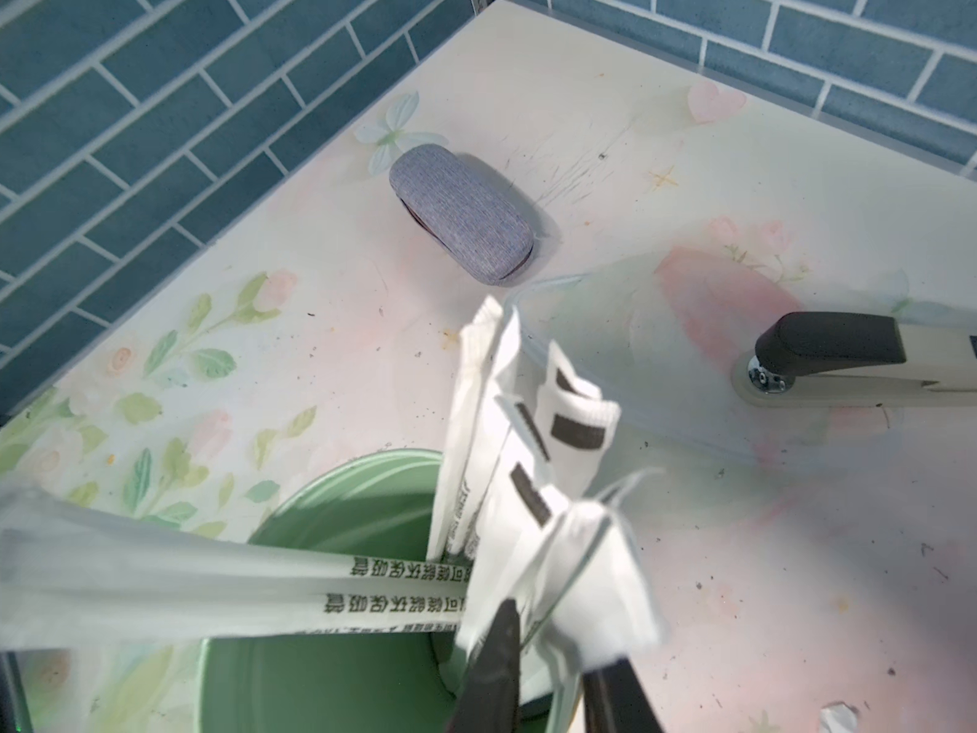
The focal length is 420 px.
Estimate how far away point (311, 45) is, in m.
0.445
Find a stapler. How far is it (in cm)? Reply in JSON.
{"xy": [826, 359], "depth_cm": 21.9}
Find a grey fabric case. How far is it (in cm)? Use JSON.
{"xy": [474, 221], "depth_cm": 33.0}
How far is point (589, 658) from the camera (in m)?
0.070
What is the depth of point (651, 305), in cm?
31.3
